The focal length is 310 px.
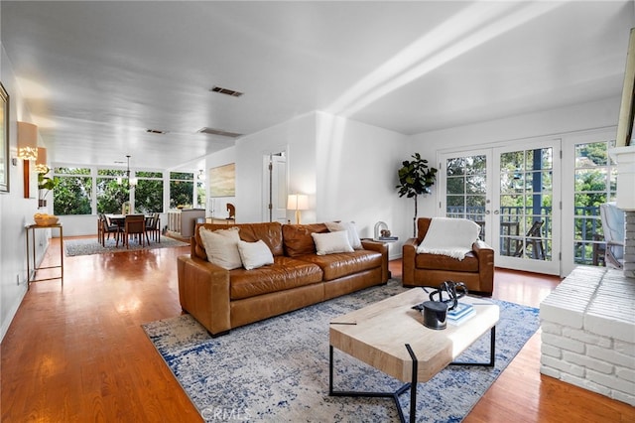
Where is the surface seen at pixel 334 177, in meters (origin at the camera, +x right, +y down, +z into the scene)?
(0.28, -0.56, 5.01)

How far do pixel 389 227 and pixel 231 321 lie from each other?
406 centimetres

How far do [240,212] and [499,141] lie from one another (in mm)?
5253

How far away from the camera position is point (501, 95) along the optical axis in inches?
158

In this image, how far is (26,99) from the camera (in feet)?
13.4

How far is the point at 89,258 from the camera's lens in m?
5.98

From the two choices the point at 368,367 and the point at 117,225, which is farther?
the point at 117,225

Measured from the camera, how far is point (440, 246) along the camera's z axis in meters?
3.92

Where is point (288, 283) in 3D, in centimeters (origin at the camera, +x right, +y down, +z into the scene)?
(-28, 68, 291)

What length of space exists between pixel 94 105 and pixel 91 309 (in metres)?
2.95

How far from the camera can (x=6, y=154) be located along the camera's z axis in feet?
8.89

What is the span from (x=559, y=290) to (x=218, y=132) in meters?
5.81

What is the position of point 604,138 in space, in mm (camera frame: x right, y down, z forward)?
(3925, -997, 4172)

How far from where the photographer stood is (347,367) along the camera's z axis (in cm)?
203

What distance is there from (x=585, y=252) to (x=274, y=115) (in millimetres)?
5054

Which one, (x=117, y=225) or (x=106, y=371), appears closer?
(x=106, y=371)

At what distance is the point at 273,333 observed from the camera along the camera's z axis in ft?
8.46

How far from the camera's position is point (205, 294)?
2.49m

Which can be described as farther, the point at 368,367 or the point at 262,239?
the point at 262,239

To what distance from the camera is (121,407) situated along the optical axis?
1.64 metres

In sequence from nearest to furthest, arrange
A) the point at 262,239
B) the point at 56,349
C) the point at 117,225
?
1. the point at 56,349
2. the point at 262,239
3. the point at 117,225

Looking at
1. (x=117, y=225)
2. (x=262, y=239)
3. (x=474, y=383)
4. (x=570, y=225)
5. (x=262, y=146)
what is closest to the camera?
(x=474, y=383)

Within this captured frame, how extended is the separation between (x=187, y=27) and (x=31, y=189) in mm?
3668
